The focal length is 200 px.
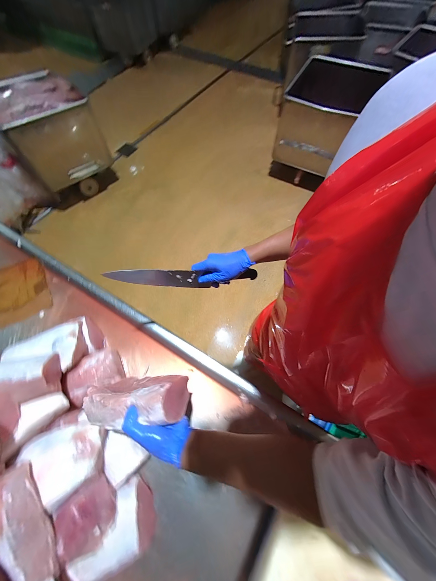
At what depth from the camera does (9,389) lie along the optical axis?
0.402 meters

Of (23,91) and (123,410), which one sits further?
(23,91)

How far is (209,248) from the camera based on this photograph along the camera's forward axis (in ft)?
5.933

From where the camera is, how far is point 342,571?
0.291m

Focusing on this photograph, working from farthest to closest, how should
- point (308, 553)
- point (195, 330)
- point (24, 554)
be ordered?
1. point (195, 330)
2. point (24, 554)
3. point (308, 553)

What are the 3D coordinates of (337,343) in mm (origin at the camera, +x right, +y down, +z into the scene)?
(124, 55, 203)

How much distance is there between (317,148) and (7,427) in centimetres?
233.9

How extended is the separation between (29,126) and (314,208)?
222.4 cm

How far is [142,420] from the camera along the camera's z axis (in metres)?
0.330

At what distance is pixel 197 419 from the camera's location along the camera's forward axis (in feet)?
1.689

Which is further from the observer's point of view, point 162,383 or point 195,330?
point 195,330

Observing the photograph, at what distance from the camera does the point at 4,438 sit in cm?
38.8

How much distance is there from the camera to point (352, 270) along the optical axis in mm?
185

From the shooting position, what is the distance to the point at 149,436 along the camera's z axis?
0.322 metres

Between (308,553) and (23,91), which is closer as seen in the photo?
(308,553)

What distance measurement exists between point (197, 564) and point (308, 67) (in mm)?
2784

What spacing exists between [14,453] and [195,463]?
39.4cm

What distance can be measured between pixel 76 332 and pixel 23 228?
2.278m

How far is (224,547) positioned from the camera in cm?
43.2

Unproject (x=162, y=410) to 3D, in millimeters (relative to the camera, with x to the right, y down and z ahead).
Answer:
(-89, 193, 315)

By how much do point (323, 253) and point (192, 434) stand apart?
34.9cm

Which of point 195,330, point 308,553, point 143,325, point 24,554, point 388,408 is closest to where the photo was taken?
point 388,408

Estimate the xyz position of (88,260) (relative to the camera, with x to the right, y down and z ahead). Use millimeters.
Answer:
(-1174, -273, 1768)
